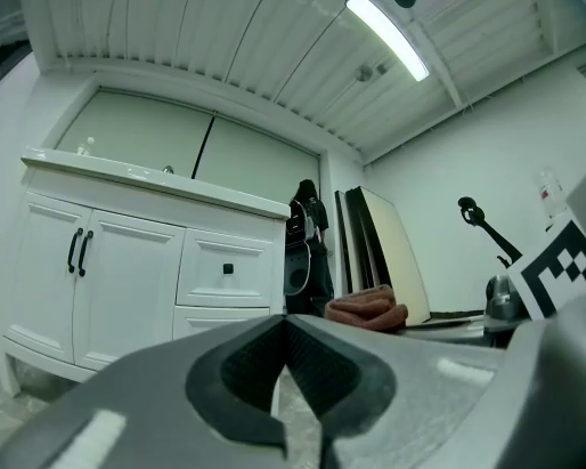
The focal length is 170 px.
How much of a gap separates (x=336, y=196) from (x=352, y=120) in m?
1.266

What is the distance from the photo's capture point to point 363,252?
6.621 ft

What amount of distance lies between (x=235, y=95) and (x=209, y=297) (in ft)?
8.250

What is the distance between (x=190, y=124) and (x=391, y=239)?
9.524ft

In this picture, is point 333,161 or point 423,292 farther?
point 333,161

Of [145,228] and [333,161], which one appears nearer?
[145,228]

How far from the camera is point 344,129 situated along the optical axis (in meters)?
2.507

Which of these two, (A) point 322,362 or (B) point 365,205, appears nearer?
(A) point 322,362

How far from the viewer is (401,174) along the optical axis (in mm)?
2509

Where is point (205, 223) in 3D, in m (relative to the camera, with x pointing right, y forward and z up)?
(-0.270, 0.492, 0.035)

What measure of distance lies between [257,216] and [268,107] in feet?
7.490

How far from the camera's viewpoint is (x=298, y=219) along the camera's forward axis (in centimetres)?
162.2

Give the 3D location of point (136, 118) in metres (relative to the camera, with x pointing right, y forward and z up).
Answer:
(-1.837, 1.309, 1.378)

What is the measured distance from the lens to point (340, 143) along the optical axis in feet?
9.062

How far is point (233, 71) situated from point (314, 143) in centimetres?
156.2

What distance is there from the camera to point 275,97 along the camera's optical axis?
1998mm

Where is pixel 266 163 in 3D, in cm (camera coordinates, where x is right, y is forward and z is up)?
(-35.7, 219.4, 96.1)

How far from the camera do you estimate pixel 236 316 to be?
480 millimetres

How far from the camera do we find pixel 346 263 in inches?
81.51

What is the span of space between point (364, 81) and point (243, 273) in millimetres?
2156

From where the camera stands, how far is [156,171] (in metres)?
0.399

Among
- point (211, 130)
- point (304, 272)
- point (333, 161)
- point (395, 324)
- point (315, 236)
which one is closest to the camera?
point (395, 324)

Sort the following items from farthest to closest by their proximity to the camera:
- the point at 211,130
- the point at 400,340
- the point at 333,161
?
the point at 333,161
the point at 211,130
the point at 400,340
